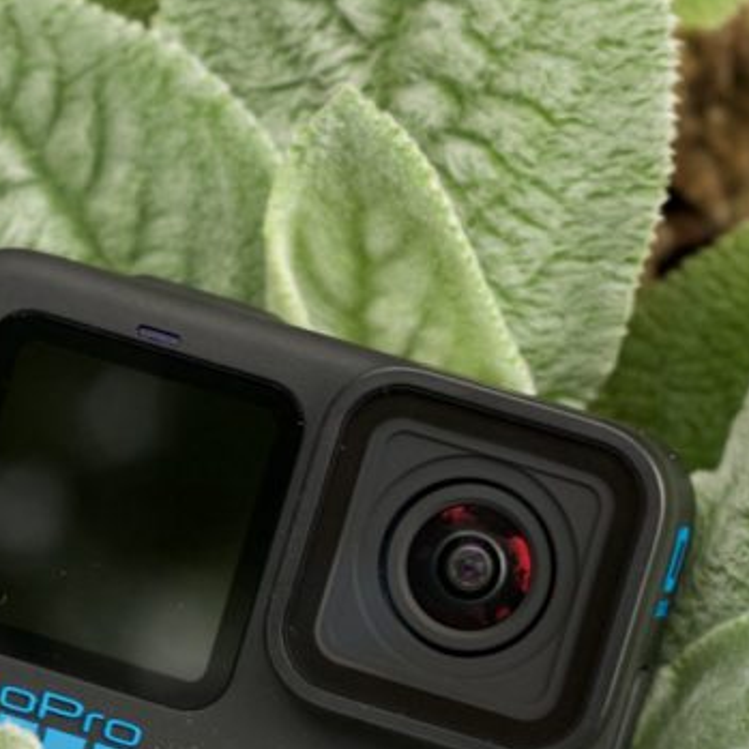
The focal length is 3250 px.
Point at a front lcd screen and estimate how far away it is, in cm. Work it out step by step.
Location: (108, 509)
Opposite edges: (99, 333), (112, 685)
Apparent size = √((112 - 99)² + (685 - 333)²) = 352 px
Real size ≈ 3.2 cm
Depth = focal length · real size / apparent size = 3250 · 3.2 / 352 = 29.5 cm
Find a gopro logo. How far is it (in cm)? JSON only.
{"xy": [48, 722], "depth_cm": 29.5}
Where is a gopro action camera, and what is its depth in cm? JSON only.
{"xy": [265, 595], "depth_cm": 29.1}
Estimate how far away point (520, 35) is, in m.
0.311
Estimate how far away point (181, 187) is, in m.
0.316
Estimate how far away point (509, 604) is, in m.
0.289
